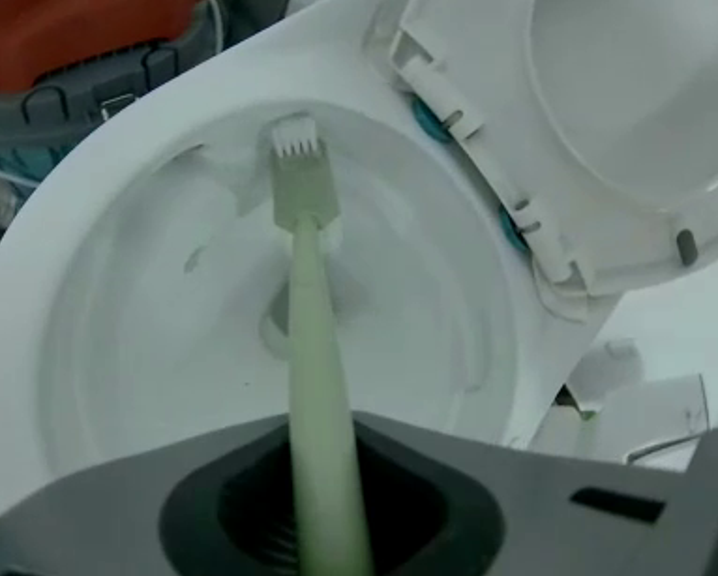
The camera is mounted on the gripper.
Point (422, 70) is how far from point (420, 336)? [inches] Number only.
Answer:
10.6
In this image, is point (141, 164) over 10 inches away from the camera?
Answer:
No
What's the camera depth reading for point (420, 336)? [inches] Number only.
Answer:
12.6
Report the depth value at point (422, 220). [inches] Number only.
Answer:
11.8
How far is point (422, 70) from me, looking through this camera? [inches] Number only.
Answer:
8.6
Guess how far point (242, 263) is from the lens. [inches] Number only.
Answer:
9.9
